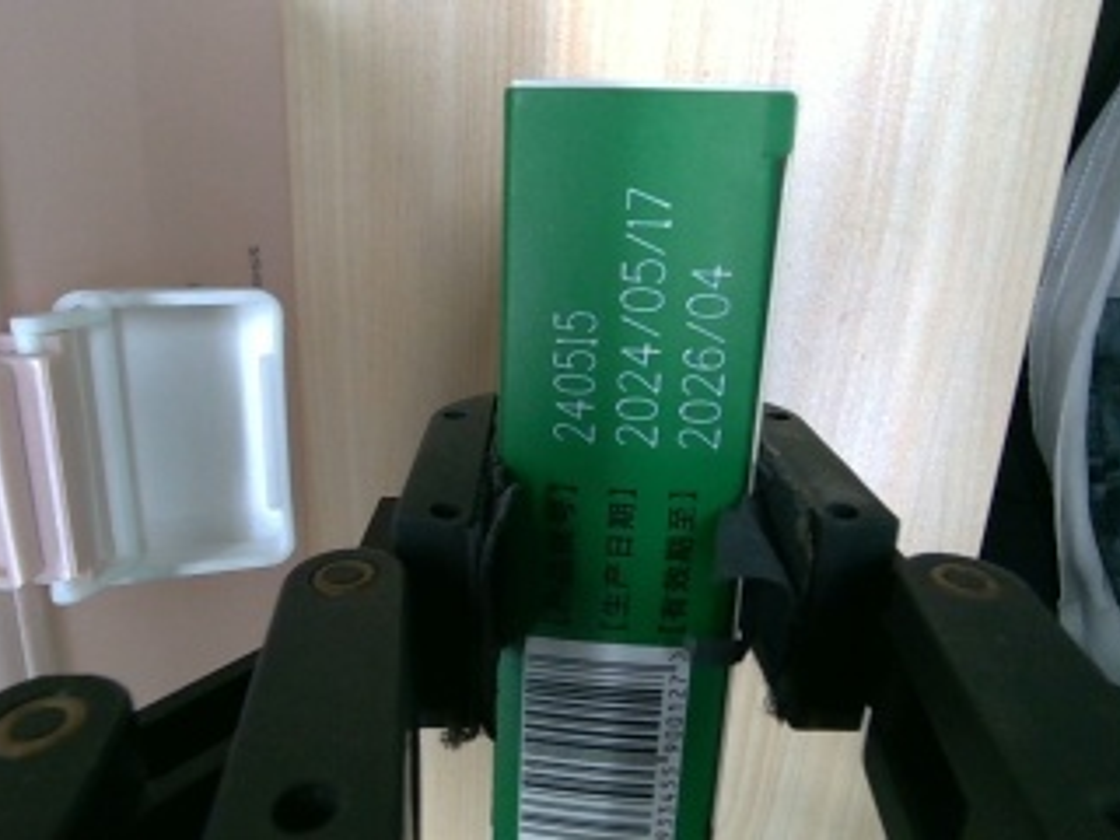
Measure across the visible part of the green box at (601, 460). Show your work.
Actual size ≈ 2.8 cm
Edges: (500, 458), (749, 465)
Size in the image = √((749 − 500)² + (465 − 458)²) = 249 px
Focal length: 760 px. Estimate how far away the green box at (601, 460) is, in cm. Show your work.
Distance from the camera = focal length × actual size ÷ size in the image = 760 × 2.8 ÷ 249 = 8.5 cm
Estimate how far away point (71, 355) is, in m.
0.10
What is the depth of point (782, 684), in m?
0.08
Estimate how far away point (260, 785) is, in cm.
4.9
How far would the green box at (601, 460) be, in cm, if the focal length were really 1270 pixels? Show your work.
Distance from the camera = focal length × actual size ÷ size in the image = 1270 × 2.8 ÷ 249 = 14.3 cm
